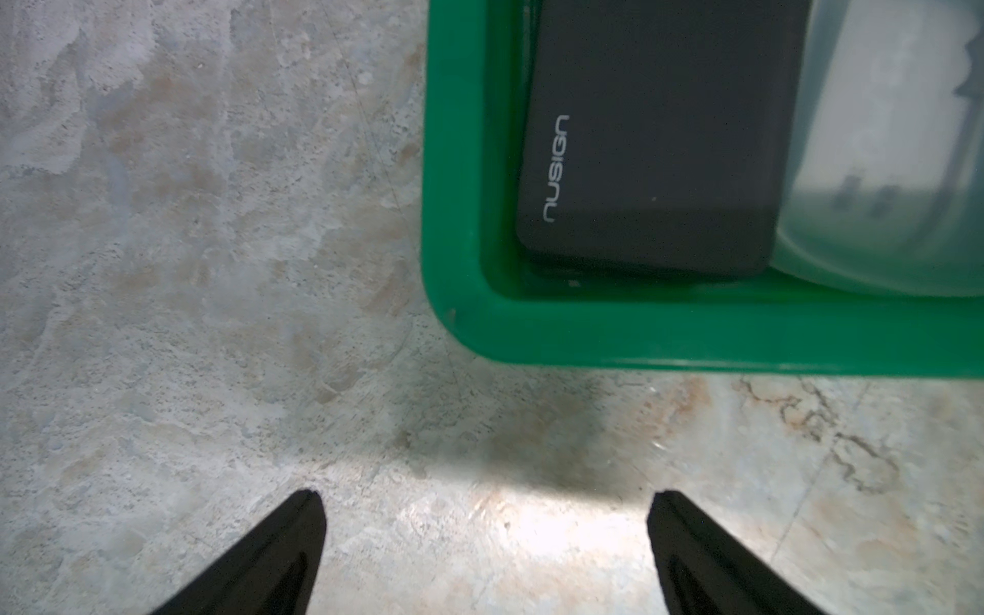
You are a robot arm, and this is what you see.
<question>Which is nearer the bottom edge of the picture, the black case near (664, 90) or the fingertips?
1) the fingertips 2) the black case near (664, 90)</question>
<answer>1) the fingertips</answer>
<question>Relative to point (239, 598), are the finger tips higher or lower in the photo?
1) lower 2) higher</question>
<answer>2) higher</answer>
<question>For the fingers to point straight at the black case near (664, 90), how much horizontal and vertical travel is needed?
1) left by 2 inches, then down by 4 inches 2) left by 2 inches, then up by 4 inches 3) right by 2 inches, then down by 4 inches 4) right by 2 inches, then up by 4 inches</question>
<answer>4) right by 2 inches, then up by 4 inches</answer>
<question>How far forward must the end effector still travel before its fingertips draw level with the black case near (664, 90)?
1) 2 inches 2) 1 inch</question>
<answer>1) 2 inches</answer>
